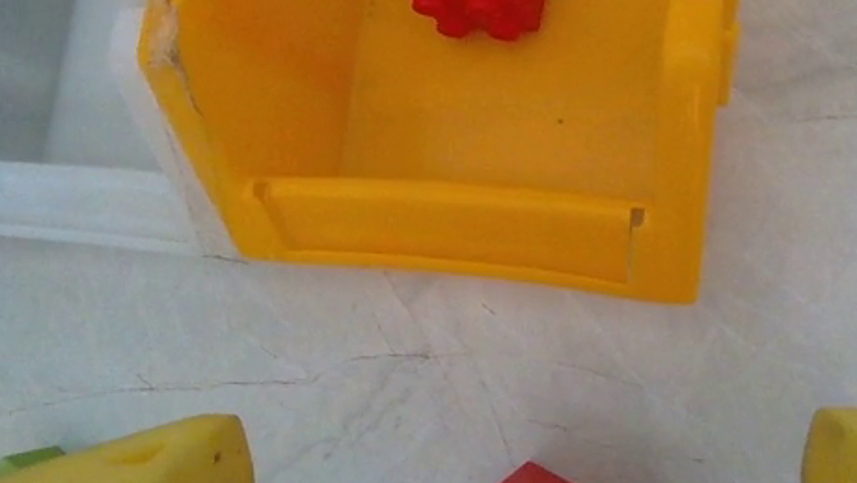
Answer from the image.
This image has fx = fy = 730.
Question: How far are the pincers' tips from the orange container at (x=449, y=228)? (Use null if it's out of view.)
Answer: 8.5 cm.

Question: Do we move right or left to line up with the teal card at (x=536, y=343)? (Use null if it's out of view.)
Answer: null

